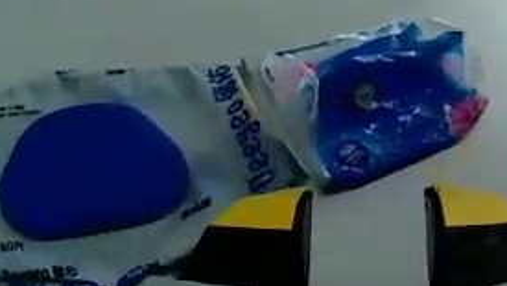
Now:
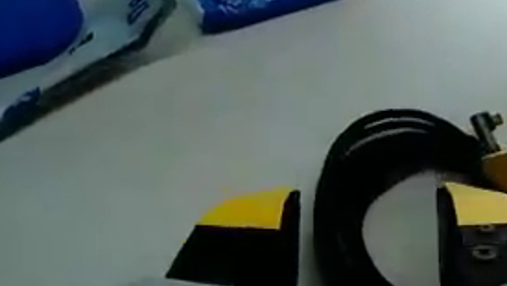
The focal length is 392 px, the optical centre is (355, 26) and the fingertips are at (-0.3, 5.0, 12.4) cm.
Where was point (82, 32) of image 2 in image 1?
[193, 191]
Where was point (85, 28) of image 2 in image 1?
[197, 187]
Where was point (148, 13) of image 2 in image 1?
[276, 184]
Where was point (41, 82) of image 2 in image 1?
[159, 253]
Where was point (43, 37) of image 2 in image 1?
[146, 195]
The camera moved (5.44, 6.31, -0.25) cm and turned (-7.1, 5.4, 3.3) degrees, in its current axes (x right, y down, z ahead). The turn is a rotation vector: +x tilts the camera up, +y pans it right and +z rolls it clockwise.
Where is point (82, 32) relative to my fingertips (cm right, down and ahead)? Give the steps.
In image 1: (193, 191)
Lens distortion: too large to triangulate
Estimated depth ≈ 17.4 cm
Right of the camera ≈ -14.8 cm
Down from the camera ≈ 0.3 cm
Offset = (right, down, depth) − fingertips = (-14.8, 0.3, 17.4) − (-0.3, 5.0, 12.4) = (-14.5, -4.7, 5.0) cm
Between the fingers? no
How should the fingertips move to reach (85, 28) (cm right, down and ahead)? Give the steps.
In image 1: (197, 187)
Lens distortion: too large to triangulate
Estimated depth ≈ 17.7 cm
Right of the camera ≈ -14.8 cm
Down from the camera ≈ 0.1 cm
Offset = (right, down, depth) − fingertips = (-14.8, 0.1, 17.7) − (-0.3, 5.0, 12.4) = (-14.5, -4.9, 5.3) cm
Between the fingers? no
